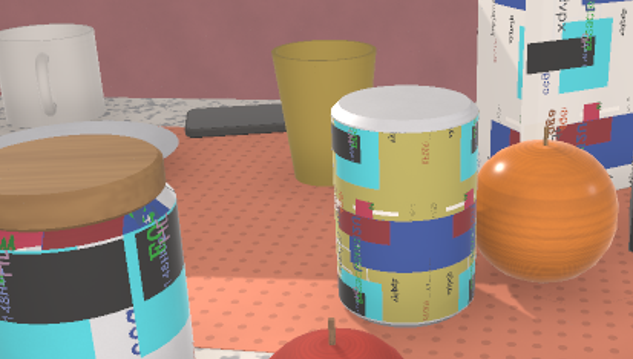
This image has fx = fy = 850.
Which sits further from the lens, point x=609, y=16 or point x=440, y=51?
point x=440, y=51

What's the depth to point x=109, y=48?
about 40.4 inches

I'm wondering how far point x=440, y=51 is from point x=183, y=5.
about 11.7 inches

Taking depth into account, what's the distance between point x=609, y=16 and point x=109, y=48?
about 25.7 inches

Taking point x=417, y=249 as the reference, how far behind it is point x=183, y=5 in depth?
about 23.0 inches

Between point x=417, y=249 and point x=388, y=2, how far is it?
about 23.1 inches

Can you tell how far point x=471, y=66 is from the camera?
about 37.6 inches

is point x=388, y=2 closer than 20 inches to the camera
no

